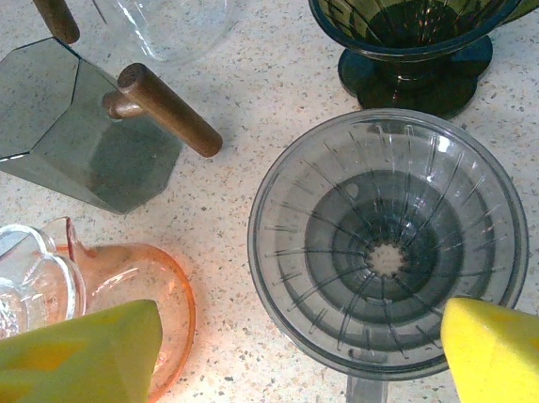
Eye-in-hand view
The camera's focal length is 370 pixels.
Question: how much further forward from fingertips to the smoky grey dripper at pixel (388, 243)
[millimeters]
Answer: Roughly 110 mm.

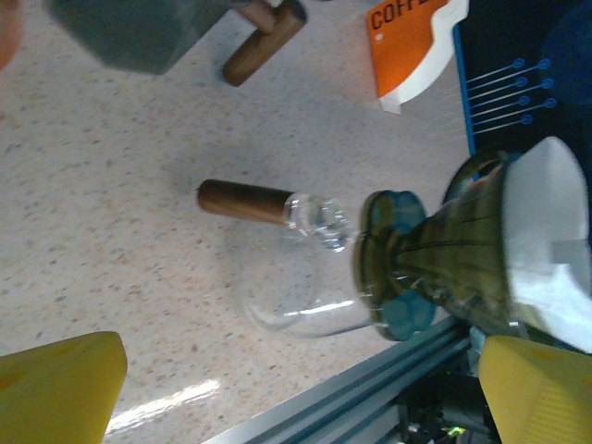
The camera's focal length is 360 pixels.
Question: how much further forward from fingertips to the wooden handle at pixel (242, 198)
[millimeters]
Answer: Roughly 125 mm.

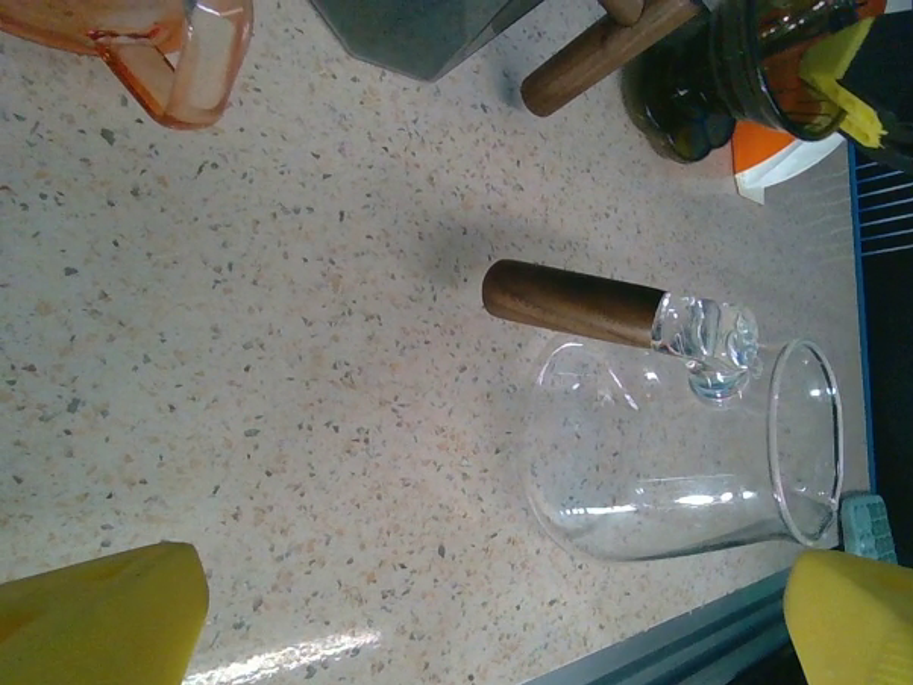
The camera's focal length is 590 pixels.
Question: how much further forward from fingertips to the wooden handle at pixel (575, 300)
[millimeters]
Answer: Roughly 119 mm.

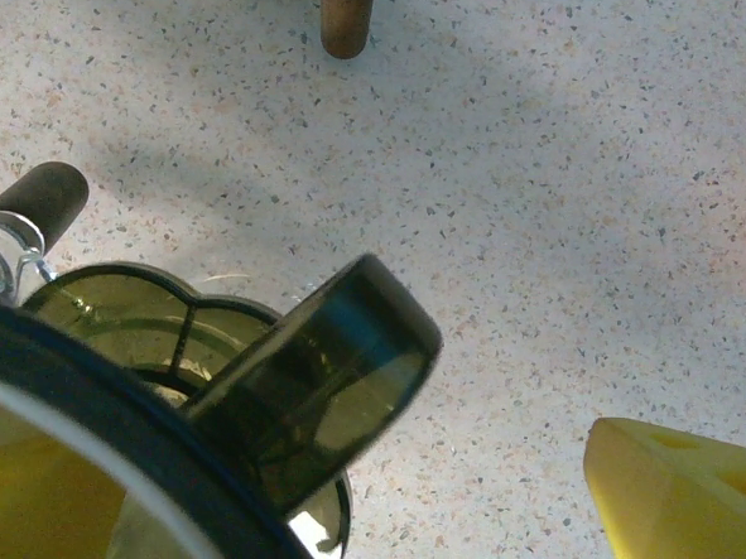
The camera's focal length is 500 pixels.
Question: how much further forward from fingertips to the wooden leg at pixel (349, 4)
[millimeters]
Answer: Roughly 126 mm.

